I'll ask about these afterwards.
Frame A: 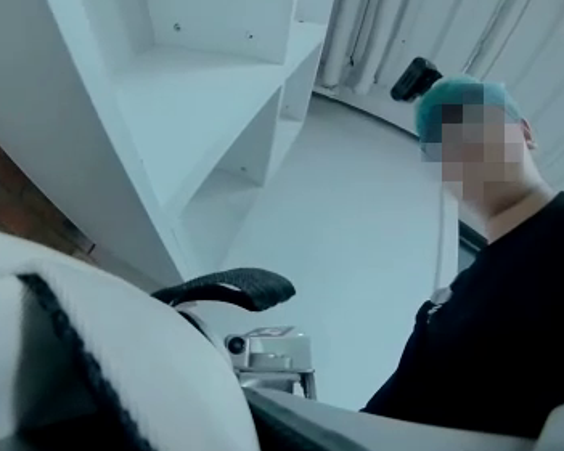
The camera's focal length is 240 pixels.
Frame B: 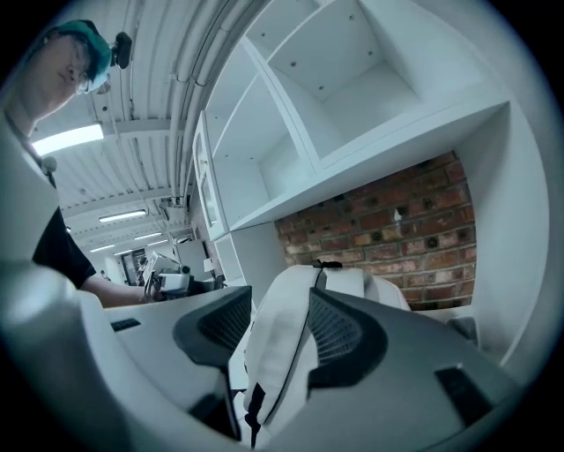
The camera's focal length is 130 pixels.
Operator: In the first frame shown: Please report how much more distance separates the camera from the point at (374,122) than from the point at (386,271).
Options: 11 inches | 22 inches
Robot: 22 inches
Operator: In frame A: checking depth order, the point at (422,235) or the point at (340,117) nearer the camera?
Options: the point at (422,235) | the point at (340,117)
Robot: the point at (422,235)
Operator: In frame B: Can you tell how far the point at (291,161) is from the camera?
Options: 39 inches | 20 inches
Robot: 20 inches
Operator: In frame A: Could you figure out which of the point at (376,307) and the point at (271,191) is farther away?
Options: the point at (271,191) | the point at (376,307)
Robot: the point at (271,191)
